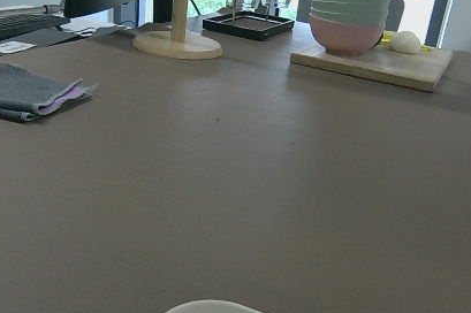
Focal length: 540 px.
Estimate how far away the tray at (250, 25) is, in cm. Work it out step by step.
True size ≈ 16.3 cm
Edges: (209, 18), (285, 31)
Apparent size = √((285 - 209)² + (31 - 18)²) = 77 px
Distance = focal length · true size / apparent size = 540 · 16.3 / 77 = 114.3 cm
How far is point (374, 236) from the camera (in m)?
0.405
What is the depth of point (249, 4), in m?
1.227
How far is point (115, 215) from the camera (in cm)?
38.9
